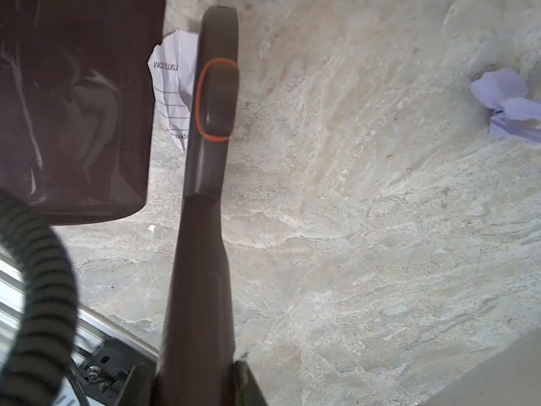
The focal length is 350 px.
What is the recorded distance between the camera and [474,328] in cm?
43.3

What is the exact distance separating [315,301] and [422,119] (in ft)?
0.578

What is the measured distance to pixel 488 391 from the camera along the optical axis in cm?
51.6

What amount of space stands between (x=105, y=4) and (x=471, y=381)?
1.894 ft

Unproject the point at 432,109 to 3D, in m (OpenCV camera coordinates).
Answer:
(0.116, -0.067, 0.302)

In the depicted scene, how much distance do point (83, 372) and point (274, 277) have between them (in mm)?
207

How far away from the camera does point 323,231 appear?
0.328 m

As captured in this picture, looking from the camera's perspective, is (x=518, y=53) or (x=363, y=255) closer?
(x=518, y=53)

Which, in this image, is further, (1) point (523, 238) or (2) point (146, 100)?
(1) point (523, 238)

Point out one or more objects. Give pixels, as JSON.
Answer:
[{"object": "matching brown brush", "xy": [214, 107]}]

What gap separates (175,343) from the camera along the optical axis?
87mm

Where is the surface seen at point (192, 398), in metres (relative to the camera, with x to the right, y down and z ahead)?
(-0.017, 0.040, 0.077)

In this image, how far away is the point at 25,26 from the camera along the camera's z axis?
16.9 cm

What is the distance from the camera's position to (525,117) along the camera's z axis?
0.294 m

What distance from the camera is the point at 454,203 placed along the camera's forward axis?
350 millimetres

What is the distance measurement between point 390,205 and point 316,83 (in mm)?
125

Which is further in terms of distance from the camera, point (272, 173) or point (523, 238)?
point (523, 238)

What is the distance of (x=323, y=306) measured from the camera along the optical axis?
1.214 feet
